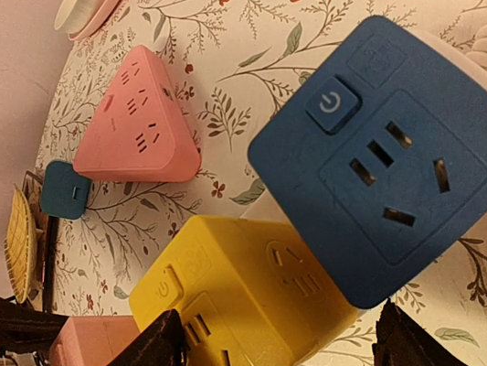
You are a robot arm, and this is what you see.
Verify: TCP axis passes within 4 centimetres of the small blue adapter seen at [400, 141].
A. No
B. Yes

A

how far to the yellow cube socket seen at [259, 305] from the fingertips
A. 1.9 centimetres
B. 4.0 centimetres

A

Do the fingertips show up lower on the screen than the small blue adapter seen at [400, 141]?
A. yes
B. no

A

